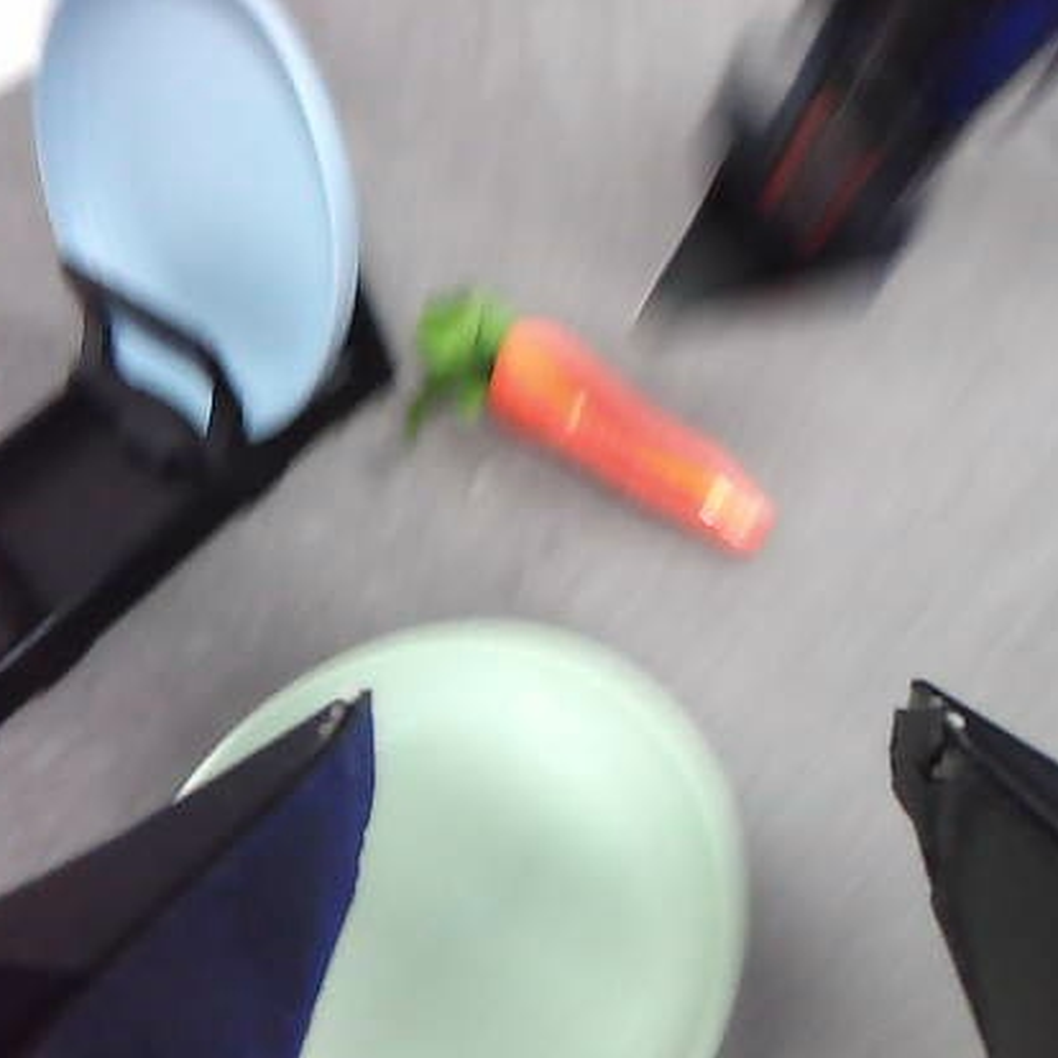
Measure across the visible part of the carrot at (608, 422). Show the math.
True size: about 15.4 cm
Endpoints: (419, 353), (745, 473)
Apparent size = sqrt((745 - 419)^2 + (473 - 353)^2) = 347 px
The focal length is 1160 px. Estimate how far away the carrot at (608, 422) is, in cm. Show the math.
Depth = focal length * true size / apparent size = 1160 * 15.4 / 347 = 51.5 cm
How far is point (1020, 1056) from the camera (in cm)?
10.2
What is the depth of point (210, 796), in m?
0.102
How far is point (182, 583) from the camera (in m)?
0.489
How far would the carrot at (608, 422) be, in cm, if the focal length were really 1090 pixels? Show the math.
Depth = focal length * true size / apparent size = 1090 * 15.4 / 347 = 48.4 cm
